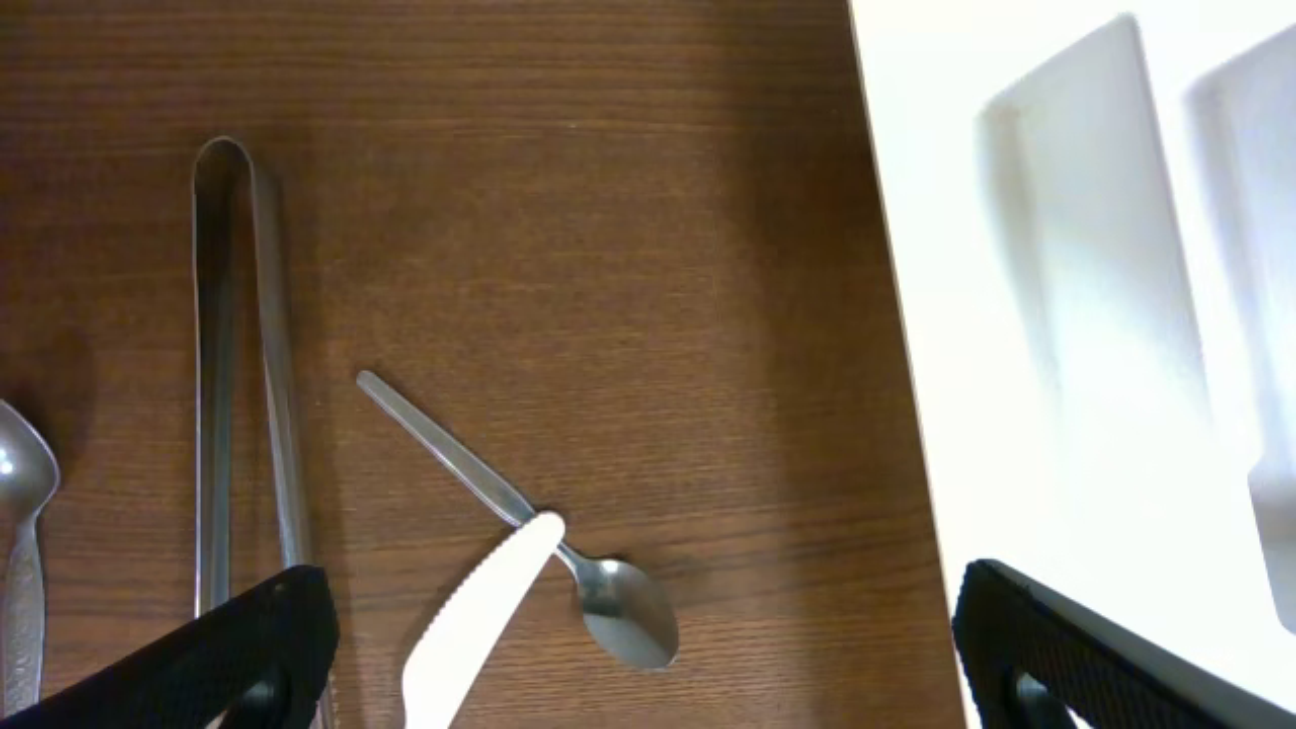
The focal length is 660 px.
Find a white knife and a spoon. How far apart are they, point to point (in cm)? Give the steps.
White knife: pixel (448, 659), depth ≈ 21.6 cm
Spoon: pixel (632, 626), depth ≈ 20.9 cm
Difference across the image ≈ 6.3 cm
Depth difference = 21.6 - 20.9 = 0.7 cm
Total distance = sqrt(difference across the image^2 + depth difference^2) = sqrt(6.3^2 + 0.7^2) = 6.3 cm
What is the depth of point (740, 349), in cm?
23.6
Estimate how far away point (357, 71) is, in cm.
23.6
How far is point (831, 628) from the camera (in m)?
0.229
